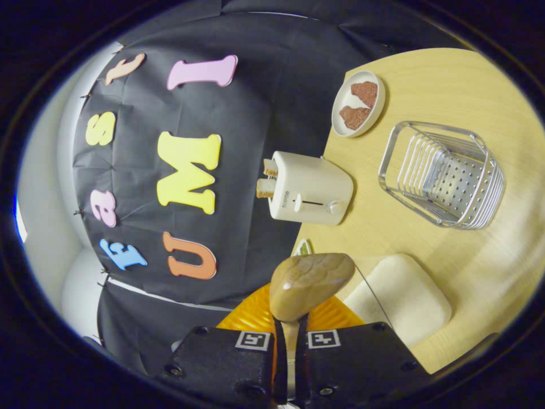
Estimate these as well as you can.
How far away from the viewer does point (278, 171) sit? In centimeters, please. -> Approximately 36.1 cm
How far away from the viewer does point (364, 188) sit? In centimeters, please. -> Approximately 31.9 cm
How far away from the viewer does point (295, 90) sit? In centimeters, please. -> Approximately 53.5 cm
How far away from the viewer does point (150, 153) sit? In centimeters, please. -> Approximately 65.2 cm
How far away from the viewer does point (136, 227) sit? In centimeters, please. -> Approximately 77.0 cm
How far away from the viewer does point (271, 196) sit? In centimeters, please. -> Approximately 40.8 cm
